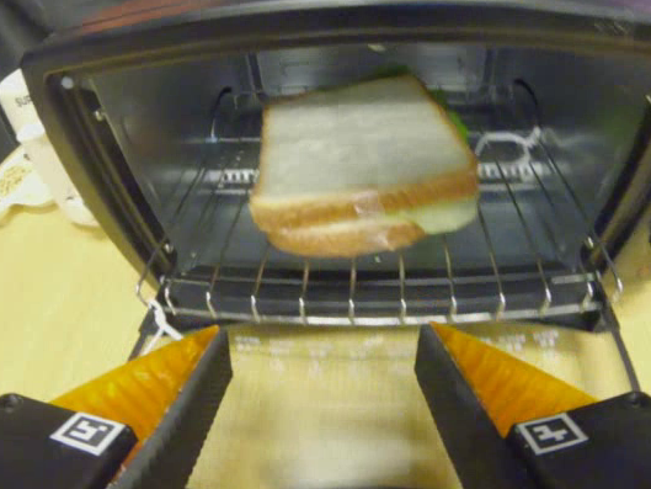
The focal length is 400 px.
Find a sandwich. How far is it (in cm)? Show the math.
Position in the image: (364, 187)
Edges: (252, 192), (468, 146)
Span in pixels = √((468 - 252)² + (192 - 146)²) = 221 px
Actual span ≈ 10.4 cm
Distance = focal length · actual span / span in pixels = 400 · 10.4 / 221 = 18.8 cm
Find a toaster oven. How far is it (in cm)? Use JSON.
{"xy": [606, 85], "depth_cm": 16.3}
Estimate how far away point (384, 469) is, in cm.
15.5
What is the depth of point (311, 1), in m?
0.108
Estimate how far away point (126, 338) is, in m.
0.239
